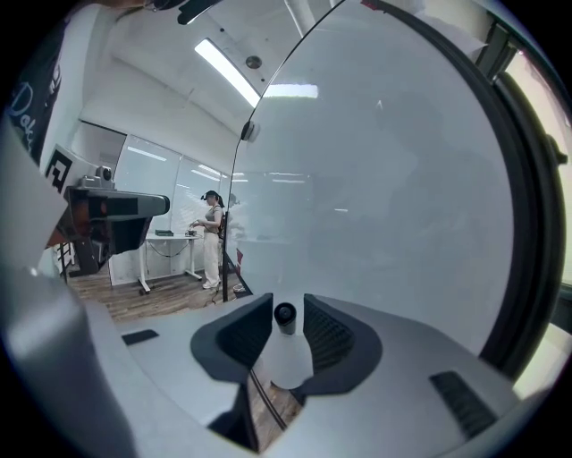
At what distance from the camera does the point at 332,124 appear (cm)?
15.5cm
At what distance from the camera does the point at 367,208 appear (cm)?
11.9cm
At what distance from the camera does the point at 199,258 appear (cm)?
264.6cm
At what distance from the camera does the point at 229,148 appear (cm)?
301.9cm
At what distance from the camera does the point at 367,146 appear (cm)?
11.5cm
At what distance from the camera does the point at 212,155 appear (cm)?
267.6cm
